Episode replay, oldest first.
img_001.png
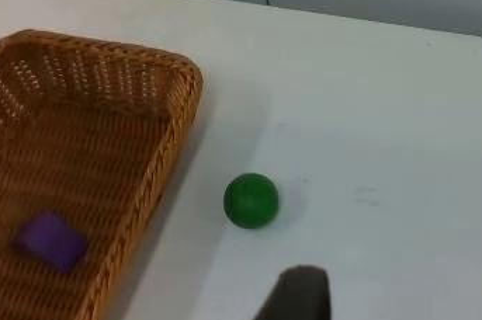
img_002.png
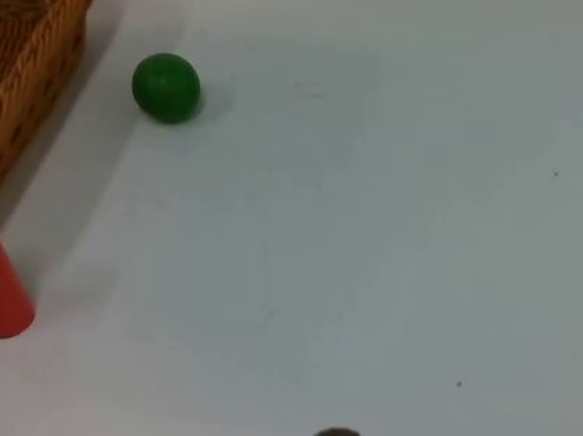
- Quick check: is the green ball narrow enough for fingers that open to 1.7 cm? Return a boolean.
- False
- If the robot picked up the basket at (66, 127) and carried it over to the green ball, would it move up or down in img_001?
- Down
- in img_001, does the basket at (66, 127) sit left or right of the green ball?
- Left
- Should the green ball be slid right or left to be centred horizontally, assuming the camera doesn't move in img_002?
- Right
